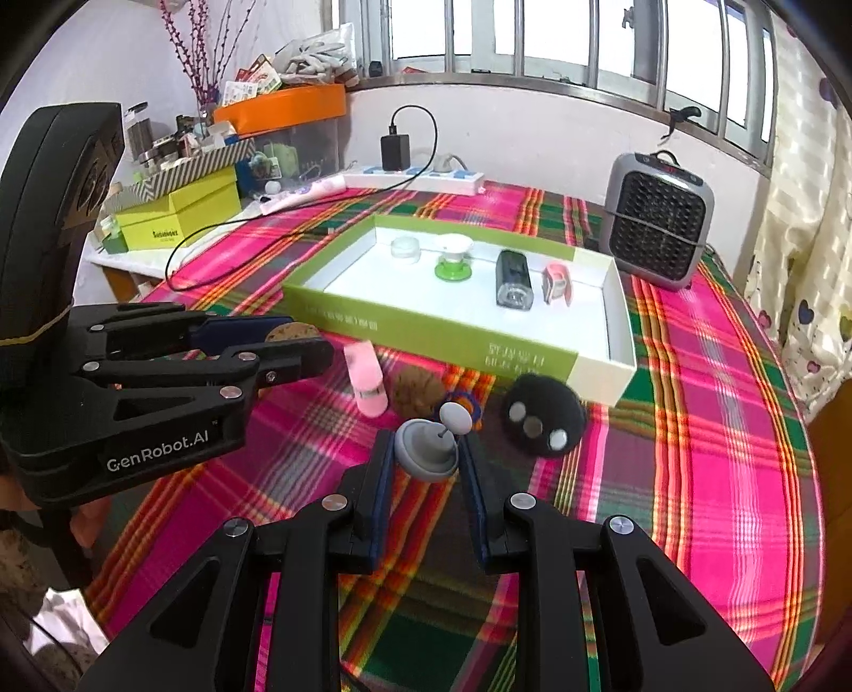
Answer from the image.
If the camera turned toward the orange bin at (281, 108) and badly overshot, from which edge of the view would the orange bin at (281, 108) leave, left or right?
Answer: right
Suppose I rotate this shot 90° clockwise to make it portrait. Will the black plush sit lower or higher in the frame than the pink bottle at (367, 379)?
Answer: lower
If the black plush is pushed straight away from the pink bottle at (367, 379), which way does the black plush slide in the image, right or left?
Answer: right
